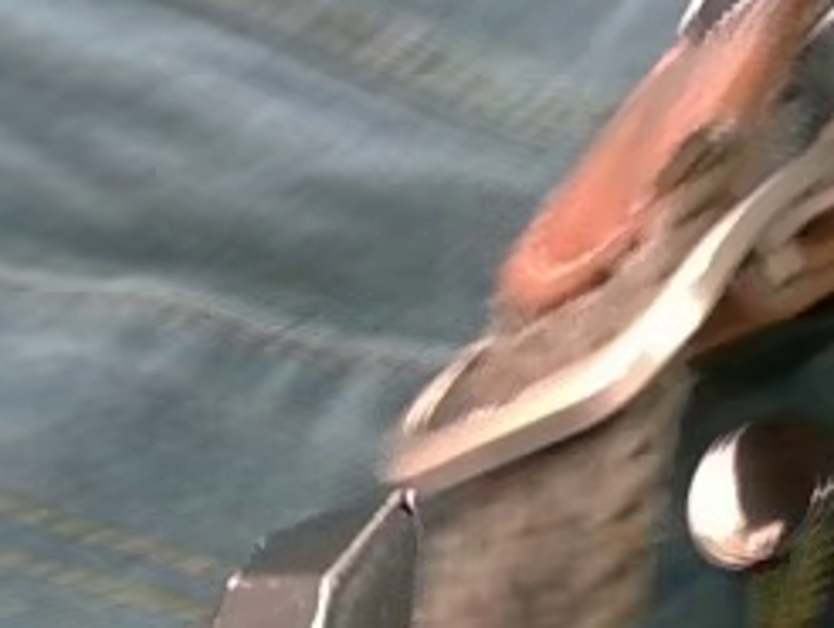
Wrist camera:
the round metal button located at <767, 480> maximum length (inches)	0.8
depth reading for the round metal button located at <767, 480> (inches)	6.1
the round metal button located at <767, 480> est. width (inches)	0.6
